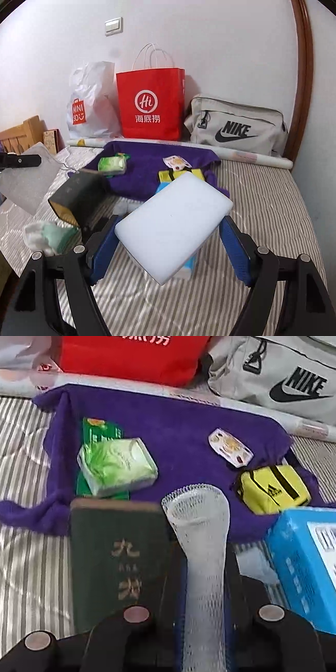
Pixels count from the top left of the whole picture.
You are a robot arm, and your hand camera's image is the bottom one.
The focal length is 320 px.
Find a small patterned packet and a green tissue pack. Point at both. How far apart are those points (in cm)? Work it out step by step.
Small patterned packet: pixel (231, 447), depth: about 44.9 cm
Green tissue pack: pixel (117, 468), depth: about 32.0 cm
Difference across the image: about 13.2 cm
Depth difference = 44.9 - 32.0 = 12.9 cm
Total distance = sqrt(difference across the image^2 + depth difference^2) = sqrt(13.2^2 + 12.9^2) = 18.5 cm
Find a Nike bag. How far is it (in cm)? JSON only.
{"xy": [284, 370], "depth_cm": 53.0}
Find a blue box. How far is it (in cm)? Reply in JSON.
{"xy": [330, 572], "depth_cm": 28.6}
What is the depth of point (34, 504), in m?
0.29
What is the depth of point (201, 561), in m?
0.11
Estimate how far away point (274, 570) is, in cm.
33.9
